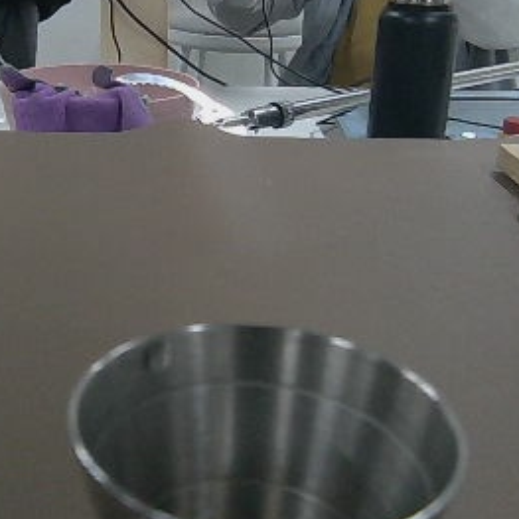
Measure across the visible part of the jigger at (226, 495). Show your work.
Actual size ≈ 6.1 cm
Endpoints: (89, 495), (452, 495)
Size in the image = 452 − 89 = 363 px
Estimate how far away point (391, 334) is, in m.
0.39
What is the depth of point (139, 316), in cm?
39.6
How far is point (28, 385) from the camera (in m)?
0.34
